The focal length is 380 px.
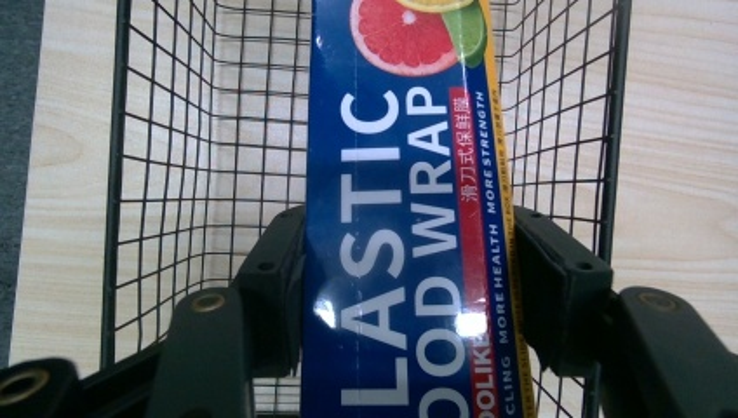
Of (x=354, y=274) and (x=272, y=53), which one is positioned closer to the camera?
(x=354, y=274)

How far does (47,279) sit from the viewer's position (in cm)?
18.1

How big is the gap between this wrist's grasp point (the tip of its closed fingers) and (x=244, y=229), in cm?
10.1

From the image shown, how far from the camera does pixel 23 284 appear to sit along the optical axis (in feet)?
0.59

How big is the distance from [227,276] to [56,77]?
0.404 ft

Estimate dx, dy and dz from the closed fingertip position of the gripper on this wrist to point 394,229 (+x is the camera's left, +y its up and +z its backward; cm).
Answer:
(0.5, 0.3, 3.8)

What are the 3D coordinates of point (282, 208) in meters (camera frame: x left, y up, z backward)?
(0.043, 0.001, -0.187)

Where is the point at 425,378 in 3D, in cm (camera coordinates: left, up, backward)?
(-1.0, -3.1, -6.9)

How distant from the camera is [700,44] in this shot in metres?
0.20

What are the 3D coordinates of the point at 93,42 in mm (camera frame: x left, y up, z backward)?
(131, 79, -178)

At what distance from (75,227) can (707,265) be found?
0.33 m

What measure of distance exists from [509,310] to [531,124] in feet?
0.45

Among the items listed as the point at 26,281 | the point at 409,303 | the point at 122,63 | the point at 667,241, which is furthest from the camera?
the point at 667,241

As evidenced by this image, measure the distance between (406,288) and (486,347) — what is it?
0.02 meters

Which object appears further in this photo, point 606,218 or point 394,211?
point 606,218

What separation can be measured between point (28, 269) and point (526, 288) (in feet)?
0.72

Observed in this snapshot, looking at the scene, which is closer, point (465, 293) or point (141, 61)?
point (465, 293)

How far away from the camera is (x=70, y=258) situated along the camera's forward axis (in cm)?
18.1

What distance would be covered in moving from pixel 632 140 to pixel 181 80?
0.23m

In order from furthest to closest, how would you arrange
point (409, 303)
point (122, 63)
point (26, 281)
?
1. point (26, 281)
2. point (122, 63)
3. point (409, 303)

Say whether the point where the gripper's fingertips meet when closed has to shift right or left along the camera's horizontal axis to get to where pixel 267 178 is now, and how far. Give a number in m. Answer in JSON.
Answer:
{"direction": "left", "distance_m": 0.060}

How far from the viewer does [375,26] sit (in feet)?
0.28

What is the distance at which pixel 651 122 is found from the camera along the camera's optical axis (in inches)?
7.90

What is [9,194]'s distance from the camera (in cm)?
66.9

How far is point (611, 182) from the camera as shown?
11.5 cm

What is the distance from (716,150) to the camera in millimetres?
204

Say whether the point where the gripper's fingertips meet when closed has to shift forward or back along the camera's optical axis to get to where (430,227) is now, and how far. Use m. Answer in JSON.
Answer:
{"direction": "back", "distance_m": 0.037}
